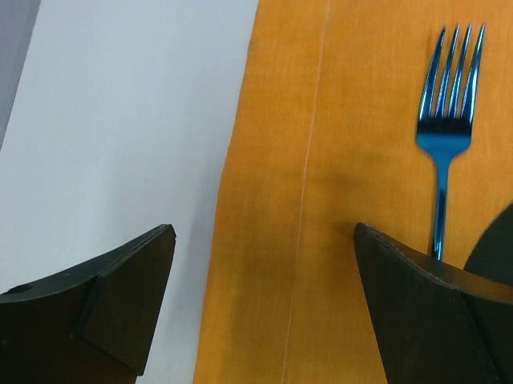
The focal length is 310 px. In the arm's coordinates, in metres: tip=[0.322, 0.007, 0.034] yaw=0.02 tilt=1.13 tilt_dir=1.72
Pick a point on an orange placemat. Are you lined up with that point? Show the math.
Orange placemat: pixel (325, 158)
Where the gripper would land if lowered straight down: (269, 235)
Gap right in the image ≈ 0.031 m
Gap up in the image ≈ 0.038 m
Image right, in the arm's axes = (cos(yaw), sin(yaw)) = (cos(0.02), sin(0.02)) = (1.000, 0.020)
Image up, in the arm's axes = (-sin(yaw), cos(yaw)) = (-0.020, 1.000)
Move = gap right * image right + gap up * image up = 0.031 * (1.000, 0.020) + 0.038 * (-0.020, 1.000) = (0.030, 0.039) m
Goal = tip + move = (0.322, 0.007) + (0.030, 0.039) = (0.352, 0.046) m
Length of the move = sqrt(0.030^2 + 0.039^2) = 0.049 m
Lined up (within 0.02 m)? 0.049 >= 0.02, so no
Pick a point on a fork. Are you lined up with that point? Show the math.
Fork: pixel (444, 132)
Where the gripper would land if lowered straight down: (269, 235)
Gap right in the image ≈ 0.086 m
Gap up in the image ≈ 0.045 m
Image right, in the arm's axes = (cos(yaw), sin(yaw)) = (cos(0.02), sin(0.02)) = (1.000, 0.020)
Image up, in the arm's axes = (-sin(yaw), cos(yaw)) = (-0.020, 1.000)
Move = gap right * image right + gap up * image up = 0.086 * (1.000, 0.020) + 0.045 * (-0.020, 1.000) = (0.085, 0.047) m
Goal = tip + move = (0.322, 0.007) + (0.085, 0.047) = (0.407, 0.054) m
Length of the move = sqrt(0.085^2 + 0.047^2) = 0.097 m
Lined up (within 0.02 m)? 0.097 >= 0.02, so no
